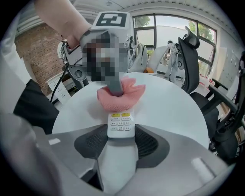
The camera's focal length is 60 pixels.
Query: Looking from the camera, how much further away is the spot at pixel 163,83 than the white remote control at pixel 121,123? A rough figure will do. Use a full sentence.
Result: The distance from the camera to the spot at pixel 163,83 exceeds that to the white remote control at pixel 121,123 by 13 cm.
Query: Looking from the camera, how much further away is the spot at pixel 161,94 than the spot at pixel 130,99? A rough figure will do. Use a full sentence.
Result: The distance from the camera to the spot at pixel 161,94 exceeds that to the spot at pixel 130,99 by 6 cm.
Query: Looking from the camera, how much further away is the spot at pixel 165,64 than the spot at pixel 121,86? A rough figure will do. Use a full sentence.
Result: The distance from the camera to the spot at pixel 165,64 exceeds that to the spot at pixel 121,86 by 180 cm.
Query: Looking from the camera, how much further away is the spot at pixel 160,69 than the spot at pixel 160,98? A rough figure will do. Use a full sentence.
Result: The distance from the camera to the spot at pixel 160,69 exceeds that to the spot at pixel 160,98 by 193 cm.
